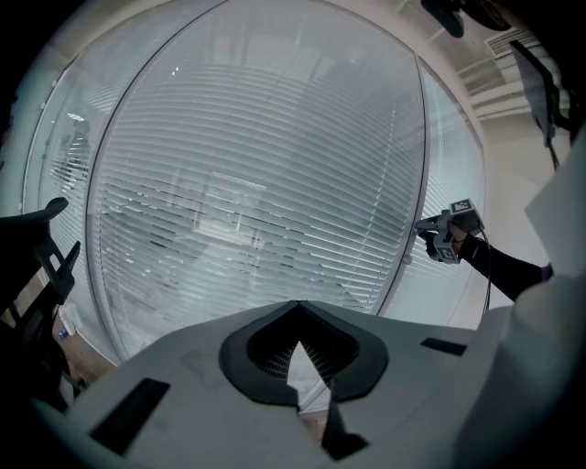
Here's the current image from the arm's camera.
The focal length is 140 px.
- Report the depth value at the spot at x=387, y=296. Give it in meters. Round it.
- 0.40 m
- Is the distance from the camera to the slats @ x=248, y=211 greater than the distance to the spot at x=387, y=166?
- no
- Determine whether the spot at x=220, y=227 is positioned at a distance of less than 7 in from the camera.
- no
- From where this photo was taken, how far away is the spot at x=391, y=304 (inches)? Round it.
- 16 in
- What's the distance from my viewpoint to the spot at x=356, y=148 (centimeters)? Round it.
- 31 cm
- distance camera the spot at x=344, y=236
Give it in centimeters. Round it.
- 34 cm
